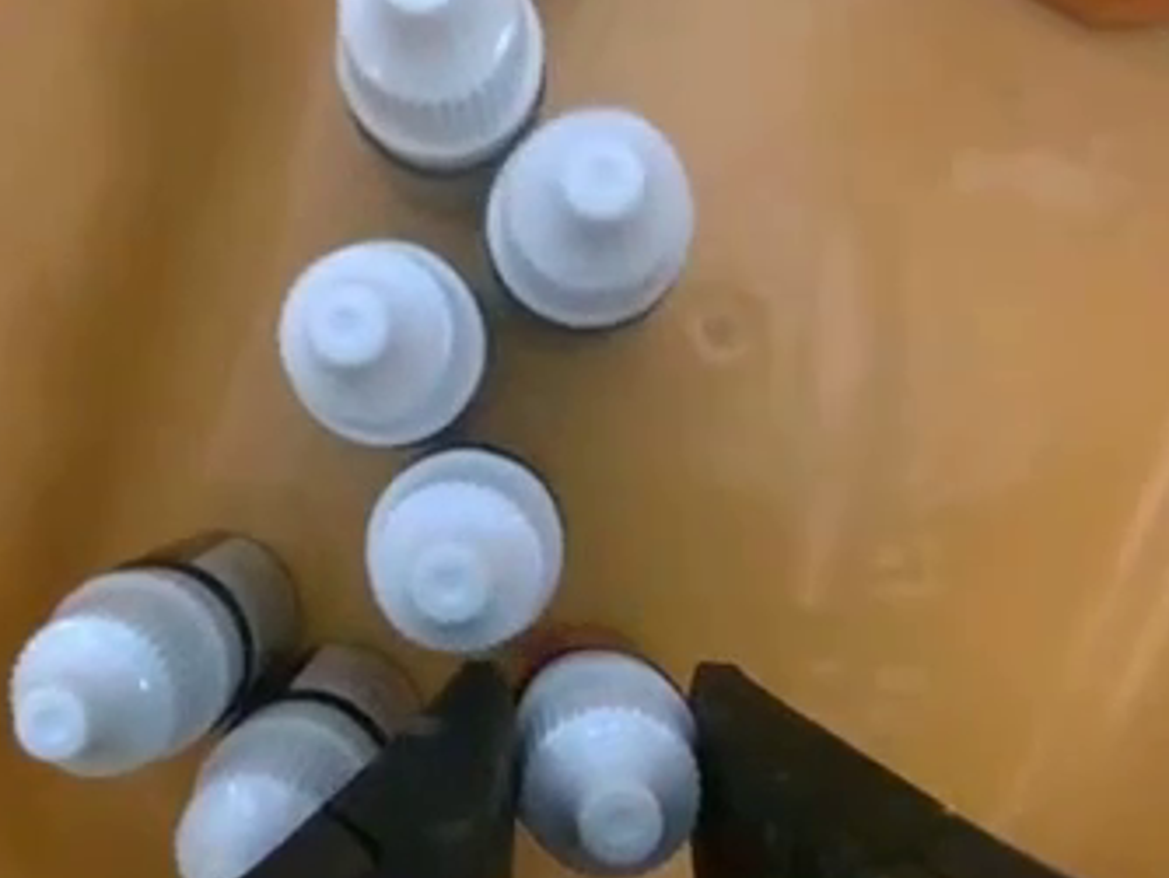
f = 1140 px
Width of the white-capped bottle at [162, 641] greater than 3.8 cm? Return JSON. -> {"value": false}
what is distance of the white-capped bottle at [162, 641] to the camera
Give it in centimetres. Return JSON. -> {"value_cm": 9.9}
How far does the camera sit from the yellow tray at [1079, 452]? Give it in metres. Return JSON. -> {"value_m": 0.129}
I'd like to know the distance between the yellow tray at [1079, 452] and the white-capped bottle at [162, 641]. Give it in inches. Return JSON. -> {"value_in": 4.0}
